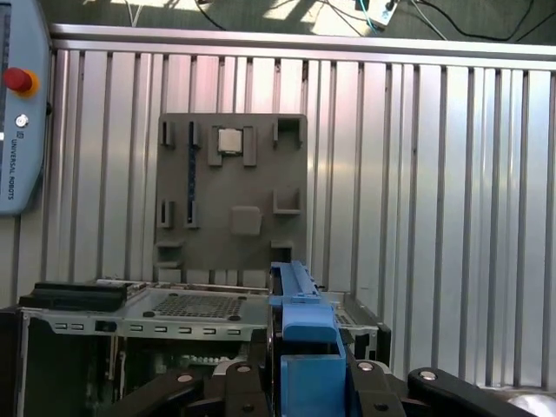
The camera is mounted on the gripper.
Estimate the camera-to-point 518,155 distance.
Around 49.4 cm.
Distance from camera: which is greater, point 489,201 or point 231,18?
Point 231,18.
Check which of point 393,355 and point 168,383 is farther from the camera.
Point 393,355.
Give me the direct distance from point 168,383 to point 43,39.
Around 53.3 cm.
